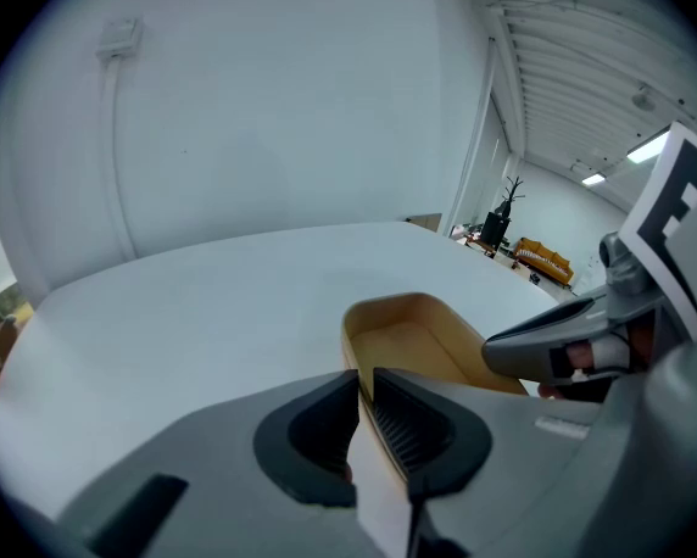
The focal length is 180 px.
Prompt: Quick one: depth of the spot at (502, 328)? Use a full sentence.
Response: The z-distance from the camera to the spot at (502, 328) is 9.4 in.

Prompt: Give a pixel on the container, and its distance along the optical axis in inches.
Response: (423, 340), 6.7 in

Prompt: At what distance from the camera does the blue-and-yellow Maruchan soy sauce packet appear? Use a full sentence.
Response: I can't see the blue-and-yellow Maruchan soy sauce packet here.

